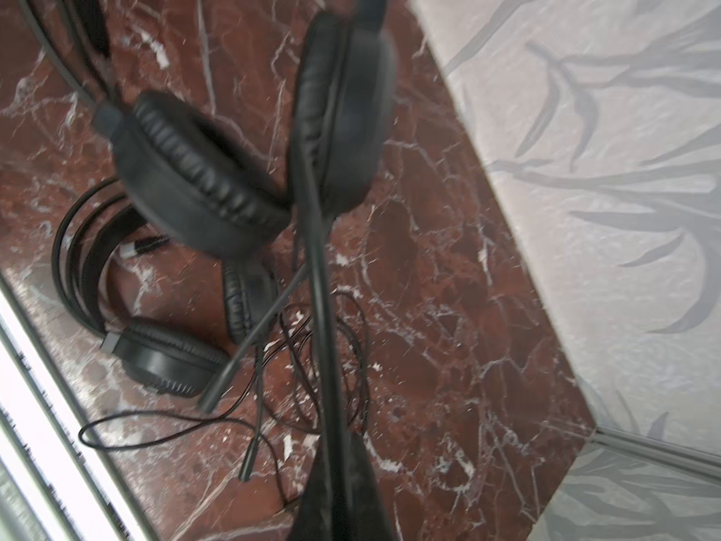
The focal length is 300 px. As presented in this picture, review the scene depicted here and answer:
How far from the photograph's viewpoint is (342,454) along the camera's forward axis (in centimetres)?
7.9

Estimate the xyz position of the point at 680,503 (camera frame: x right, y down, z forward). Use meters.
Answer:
(0.552, 0.378, 0.572)

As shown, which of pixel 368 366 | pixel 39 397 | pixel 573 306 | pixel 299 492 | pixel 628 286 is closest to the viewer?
pixel 39 397

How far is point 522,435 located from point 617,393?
0.254 meters

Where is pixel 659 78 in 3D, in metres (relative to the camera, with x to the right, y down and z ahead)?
(0.395, -0.239, 0.441)

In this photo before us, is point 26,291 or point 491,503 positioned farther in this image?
point 491,503

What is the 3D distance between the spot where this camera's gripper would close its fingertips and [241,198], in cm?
11.1

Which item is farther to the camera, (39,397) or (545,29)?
(545,29)

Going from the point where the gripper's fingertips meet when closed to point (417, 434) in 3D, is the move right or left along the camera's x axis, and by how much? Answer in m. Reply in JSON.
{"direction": "right", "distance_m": 0.093}

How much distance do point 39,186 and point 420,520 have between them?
0.626 meters

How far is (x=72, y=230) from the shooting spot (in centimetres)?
30.1

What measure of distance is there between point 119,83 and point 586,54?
64.2 cm

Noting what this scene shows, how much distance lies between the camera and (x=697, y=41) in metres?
0.407

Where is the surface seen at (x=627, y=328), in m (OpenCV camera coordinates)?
(0.491, 0.101, 0.606)

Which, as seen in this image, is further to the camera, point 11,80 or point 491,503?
point 491,503

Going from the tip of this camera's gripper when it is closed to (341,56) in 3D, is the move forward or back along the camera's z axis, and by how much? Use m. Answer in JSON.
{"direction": "forward", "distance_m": 0.049}

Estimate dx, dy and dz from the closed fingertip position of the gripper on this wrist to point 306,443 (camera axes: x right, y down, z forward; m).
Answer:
(-0.063, 0.160, 0.297)

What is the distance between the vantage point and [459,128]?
0.609m

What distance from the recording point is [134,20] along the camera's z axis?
0.356 m

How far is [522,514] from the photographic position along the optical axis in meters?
0.559

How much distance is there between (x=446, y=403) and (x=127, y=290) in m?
0.478

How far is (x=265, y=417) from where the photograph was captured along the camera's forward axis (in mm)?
370

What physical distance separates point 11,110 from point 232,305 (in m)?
0.303

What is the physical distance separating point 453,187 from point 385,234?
181 mm

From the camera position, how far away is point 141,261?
1.077 feet

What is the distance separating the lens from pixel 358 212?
47.5cm

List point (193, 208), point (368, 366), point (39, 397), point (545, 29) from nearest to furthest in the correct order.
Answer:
1. point (193, 208)
2. point (39, 397)
3. point (368, 366)
4. point (545, 29)
